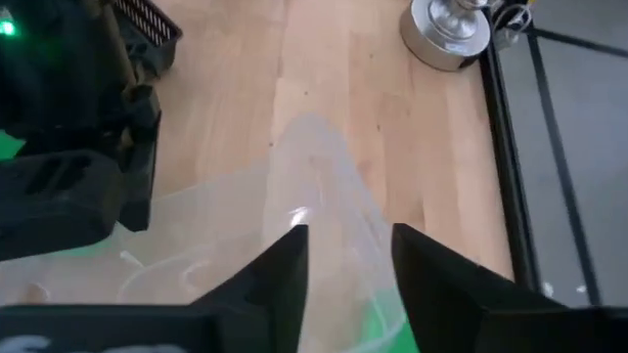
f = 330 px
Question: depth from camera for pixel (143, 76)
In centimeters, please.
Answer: About 34.8 cm

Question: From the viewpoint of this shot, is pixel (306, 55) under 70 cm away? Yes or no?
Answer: Yes

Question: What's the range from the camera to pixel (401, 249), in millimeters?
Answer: About 95 mm

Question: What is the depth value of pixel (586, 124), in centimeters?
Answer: About 177.0 cm

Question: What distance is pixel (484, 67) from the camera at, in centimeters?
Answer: About 47.7 cm

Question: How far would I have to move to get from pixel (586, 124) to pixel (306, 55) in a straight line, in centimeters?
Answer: About 201.6 cm

